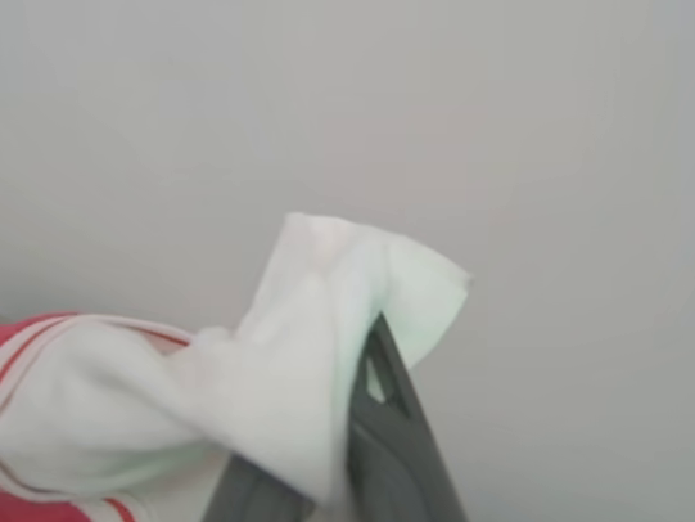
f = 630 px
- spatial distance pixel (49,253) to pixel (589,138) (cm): 61
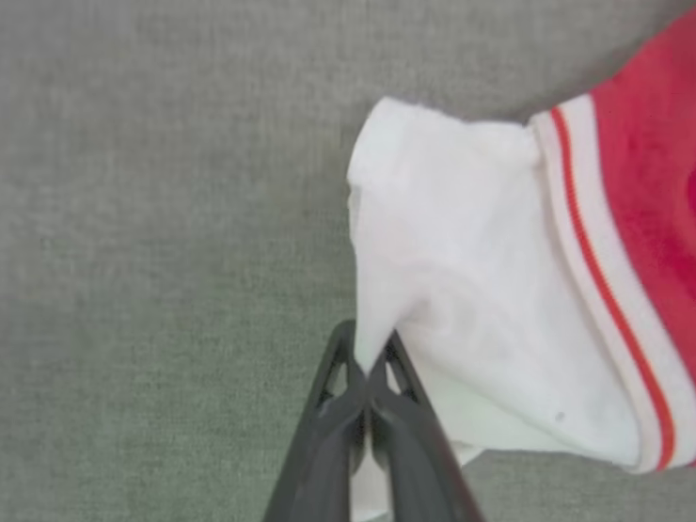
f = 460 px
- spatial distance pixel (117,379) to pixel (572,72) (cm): 18
